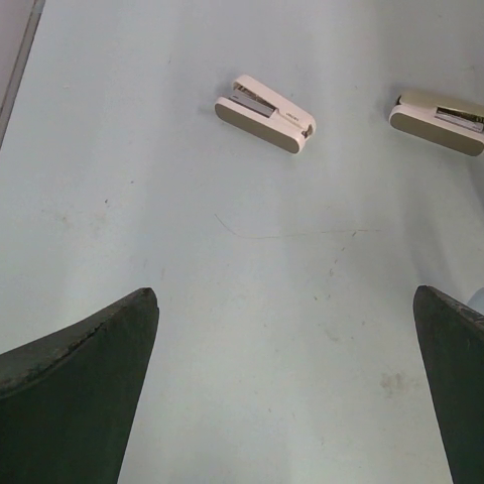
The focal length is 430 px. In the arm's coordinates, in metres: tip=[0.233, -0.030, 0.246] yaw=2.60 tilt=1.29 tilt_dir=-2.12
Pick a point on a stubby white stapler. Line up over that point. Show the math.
Stubby white stapler: pixel (255, 108)
Spot straight below the gripper: (283, 376)
Gap right in the image ≈ -0.030 m
Gap up in the image ≈ 0.267 m
Image right, in the arm's axes = (cos(yaw), sin(yaw)) = (cos(2.60), sin(2.60)) = (-0.857, 0.516)
Image up, in the arm's axes = (-sin(yaw), cos(yaw)) = (-0.516, -0.857)
Move = gap right · image right + gap up · image up = -0.030 · (-0.857, 0.516) + 0.267 · (-0.516, -0.857) = (-0.112, -0.244) m
Target = tip + move = (0.233, -0.030) + (-0.112, -0.244) = (0.121, -0.274) m
Distance to move = √((-0.112)² + (-0.244)²) = 0.268 m
Already lined up (within 0.02 m)? 0.268 ≥ 0.02, so no
